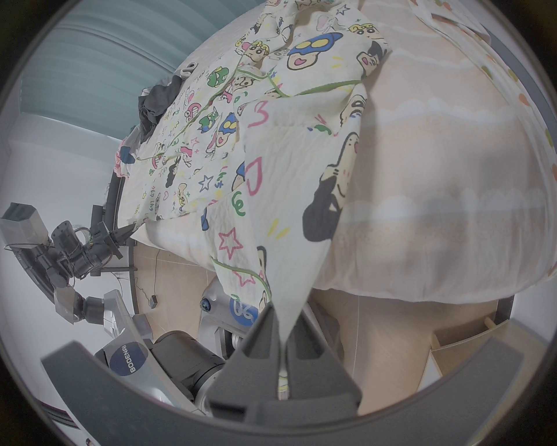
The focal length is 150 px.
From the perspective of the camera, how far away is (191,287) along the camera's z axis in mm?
924

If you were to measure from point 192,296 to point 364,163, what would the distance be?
1.21 metres

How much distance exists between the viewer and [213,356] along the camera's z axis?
0.759ft

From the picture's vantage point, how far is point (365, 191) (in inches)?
3.84

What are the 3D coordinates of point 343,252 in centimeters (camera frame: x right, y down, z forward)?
(4.9, 2.2, 10.7)

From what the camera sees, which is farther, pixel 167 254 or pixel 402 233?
pixel 167 254

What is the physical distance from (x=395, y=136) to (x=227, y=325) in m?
0.52

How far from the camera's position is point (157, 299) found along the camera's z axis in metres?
1.25

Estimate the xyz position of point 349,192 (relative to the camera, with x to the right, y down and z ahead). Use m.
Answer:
(0.053, -0.023, 0.103)

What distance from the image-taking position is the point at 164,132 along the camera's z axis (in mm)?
358

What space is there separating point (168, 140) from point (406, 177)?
0.49m

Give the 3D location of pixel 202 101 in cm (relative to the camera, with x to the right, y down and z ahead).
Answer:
(-15.5, -24.7, 23.3)

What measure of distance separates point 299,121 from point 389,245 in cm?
11.3

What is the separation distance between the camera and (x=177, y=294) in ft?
3.35

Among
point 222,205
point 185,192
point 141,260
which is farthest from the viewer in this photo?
point 141,260

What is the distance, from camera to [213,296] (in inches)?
16.06

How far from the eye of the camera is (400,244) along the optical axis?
0.09 metres

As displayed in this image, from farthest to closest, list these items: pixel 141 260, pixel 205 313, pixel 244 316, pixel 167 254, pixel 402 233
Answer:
pixel 141 260 > pixel 167 254 > pixel 205 313 > pixel 244 316 > pixel 402 233

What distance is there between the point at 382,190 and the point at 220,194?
15.4 centimetres

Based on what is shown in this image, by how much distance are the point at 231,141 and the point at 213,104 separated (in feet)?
0.42

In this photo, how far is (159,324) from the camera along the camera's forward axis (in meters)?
1.23

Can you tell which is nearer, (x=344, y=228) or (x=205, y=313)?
(x=344, y=228)

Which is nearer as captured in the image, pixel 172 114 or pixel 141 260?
pixel 172 114
